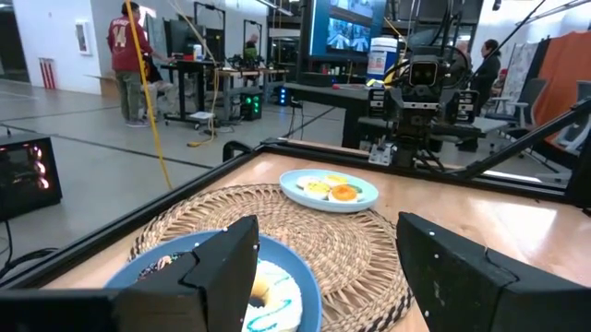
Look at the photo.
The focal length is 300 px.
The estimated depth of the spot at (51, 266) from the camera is 32.0cm.
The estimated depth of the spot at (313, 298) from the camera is 26.9cm.
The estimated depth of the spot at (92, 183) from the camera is 236.5cm.
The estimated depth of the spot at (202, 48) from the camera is 385.2cm.
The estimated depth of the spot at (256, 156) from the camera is 76.5cm.
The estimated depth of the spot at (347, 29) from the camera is 132.3cm.
